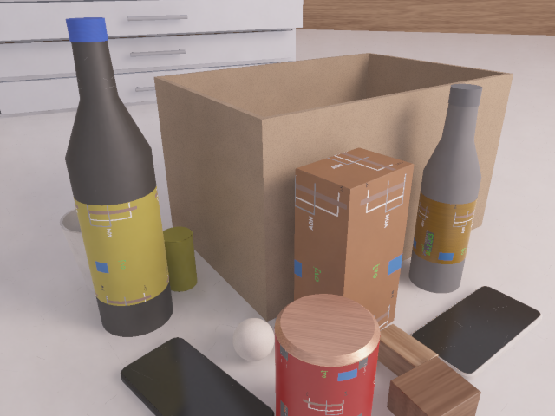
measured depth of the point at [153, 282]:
45.8 cm
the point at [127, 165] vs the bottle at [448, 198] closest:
the point at [127, 165]
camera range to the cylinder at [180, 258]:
51.9 cm
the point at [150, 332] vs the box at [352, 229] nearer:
the box at [352, 229]
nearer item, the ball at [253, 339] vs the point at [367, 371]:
the point at [367, 371]
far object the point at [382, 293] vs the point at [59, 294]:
the point at [59, 294]
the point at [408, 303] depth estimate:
51.4 cm
